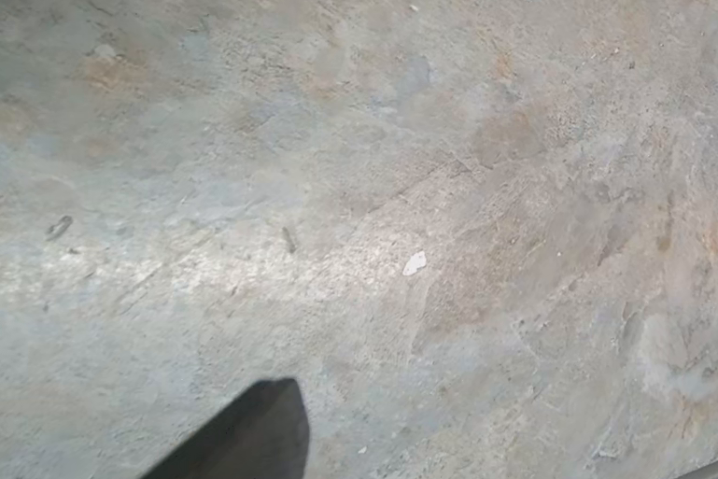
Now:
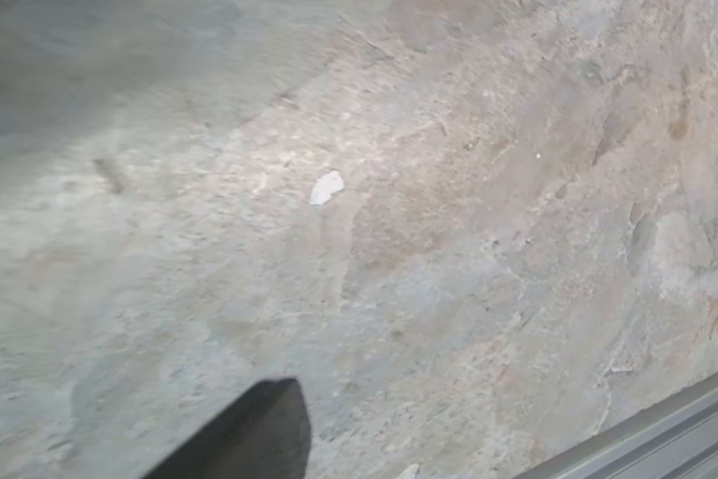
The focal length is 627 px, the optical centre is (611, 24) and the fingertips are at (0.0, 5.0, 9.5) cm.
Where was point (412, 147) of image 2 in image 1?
[474, 238]
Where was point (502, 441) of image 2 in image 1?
out of view
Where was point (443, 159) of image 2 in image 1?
[493, 249]
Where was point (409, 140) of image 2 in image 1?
[473, 232]
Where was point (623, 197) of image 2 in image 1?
[618, 296]
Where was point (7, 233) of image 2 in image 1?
[224, 274]
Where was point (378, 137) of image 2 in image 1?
[453, 228]
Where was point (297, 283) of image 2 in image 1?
[384, 336]
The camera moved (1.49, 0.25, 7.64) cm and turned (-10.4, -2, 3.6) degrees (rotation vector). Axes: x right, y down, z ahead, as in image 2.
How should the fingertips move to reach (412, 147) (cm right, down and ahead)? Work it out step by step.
Same point in image 1: (474, 238)
Lens distortion: small
With the camera's turn undone = (474, 238) rotated by (10.4, 2, -3.6) degrees = (512, 123)
Shift in x = 512 - 412 = 100 px
Pixels from centre = 512 - 611 = -99 px
Depth = (focal length × move right - pixels from centre × move ahead) / shift = (627 × 1.49 - (-99) × 7.64) / 100 = (934.23 - (-756.36)) / 100 = 1690.59 / 100 = 16.9 cm
Right of the camera ≈ -5.3 cm
Down from the camera ≈ 3.1 cm
From the fingertips = (right, down, depth) - fingertips = (-5.3, 3.1, 16.9) - (0.0, 5.0, 9.5) = (-5.3, -1.9, 7.4) cm
Would the fingertips close on that exact spot? no
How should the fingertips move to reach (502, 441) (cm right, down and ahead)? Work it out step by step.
Same point in image 1: out of view, so can't triangulate
Estimated depth ≈ 23.9 cm
Right of the camera ≈ -4.1 cm
Down from the camera ≈ 14.9 cm
From the fingertips = (right, down, depth) - fingertips = (-4.1, 14.9, 23.9) - (0.0, 5.0, 9.5) = (-4.1, 9.9, 14.4) cm
Would the fingertips close on that exact spot? no
